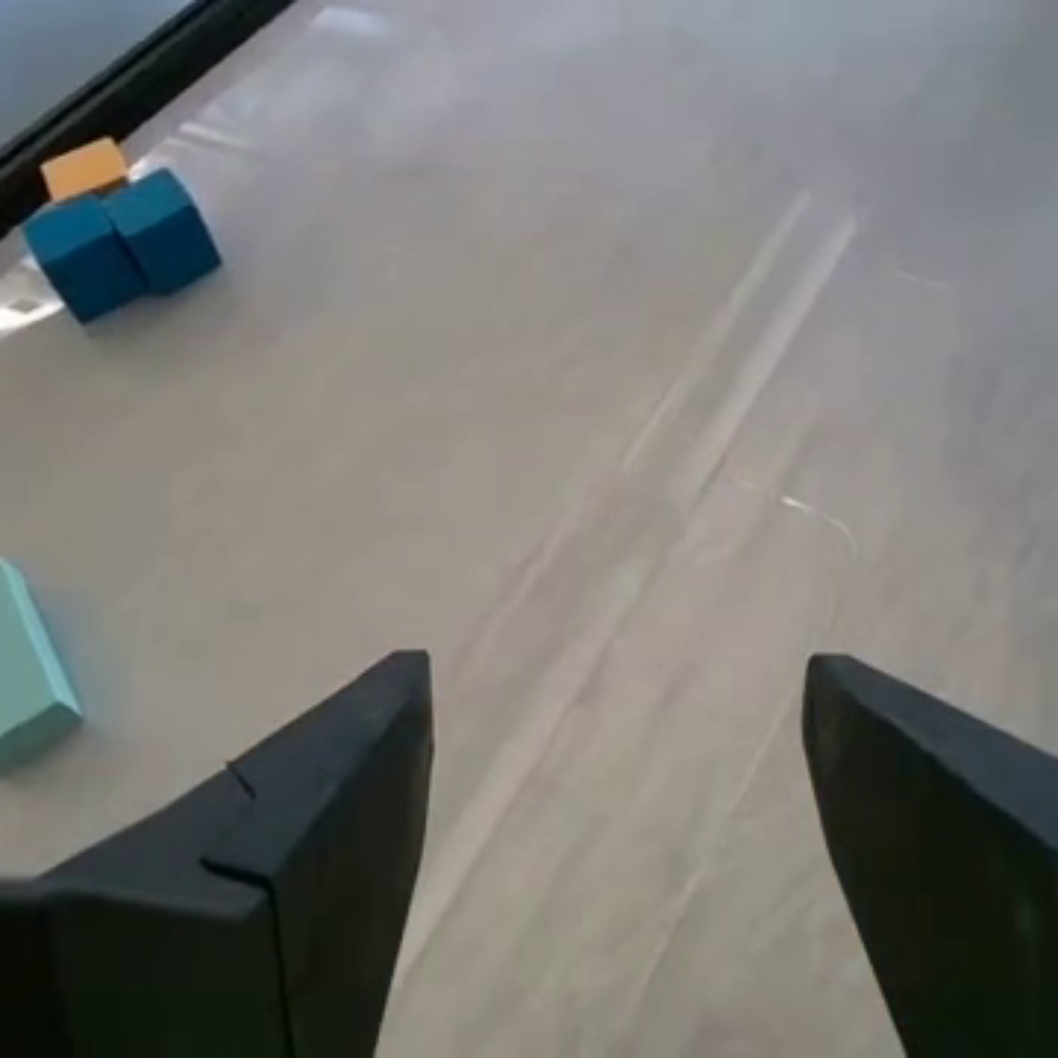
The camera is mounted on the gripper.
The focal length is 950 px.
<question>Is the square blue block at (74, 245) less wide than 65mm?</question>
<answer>yes</answer>
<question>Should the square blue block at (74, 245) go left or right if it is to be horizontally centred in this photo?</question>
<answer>right</answer>
